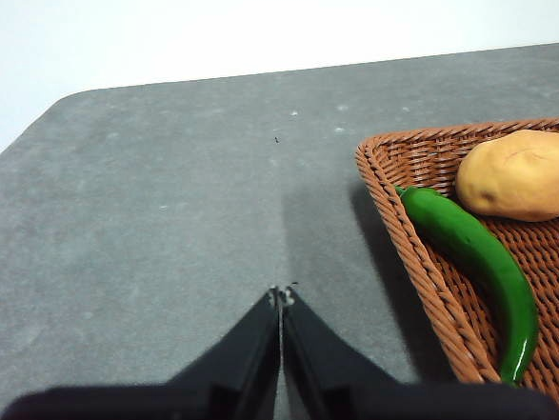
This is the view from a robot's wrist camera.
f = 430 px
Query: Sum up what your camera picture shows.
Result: The picture shows a woven basket with a long green item and a rounded yellowish item in it, on a grey surface beyond my dark gripper.
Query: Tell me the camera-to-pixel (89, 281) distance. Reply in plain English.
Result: Pixel (89, 281) sits about 32.3 cm away.
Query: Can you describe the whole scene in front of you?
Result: I see a grey, table-like surface with a pale background behind it. On the right is a woven brown basket, partly out of view, holding a long green pepper-like item and a rounded yellowish item. The dark tips of my gripper show at the bottom of the view.
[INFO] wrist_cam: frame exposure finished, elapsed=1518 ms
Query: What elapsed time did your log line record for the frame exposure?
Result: The log line recorded an elapsed time of 1518 ms.
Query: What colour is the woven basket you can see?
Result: The basket is brown.
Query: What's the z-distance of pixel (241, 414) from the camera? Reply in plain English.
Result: It's 7.3 cm away.
